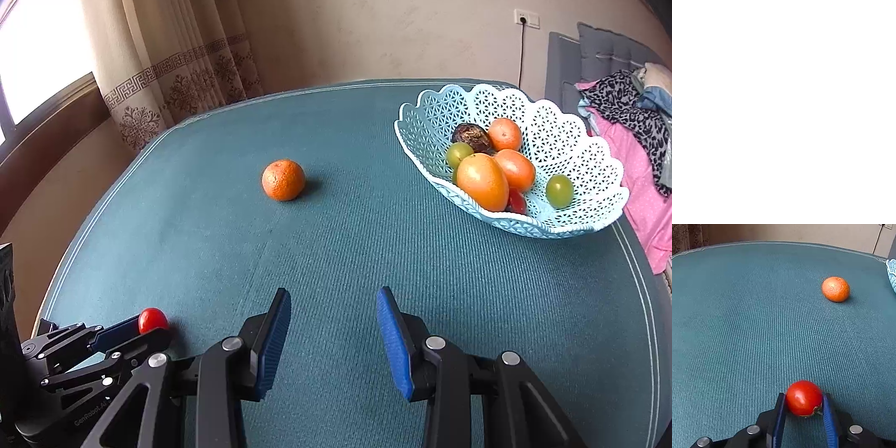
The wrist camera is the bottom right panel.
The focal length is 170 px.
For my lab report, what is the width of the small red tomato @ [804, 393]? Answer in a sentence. That'd be about 2.7 centimetres.
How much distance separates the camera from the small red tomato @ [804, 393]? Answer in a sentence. It's about 11.3 centimetres away.
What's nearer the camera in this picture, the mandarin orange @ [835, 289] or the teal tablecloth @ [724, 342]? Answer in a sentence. The teal tablecloth is the nearer one.
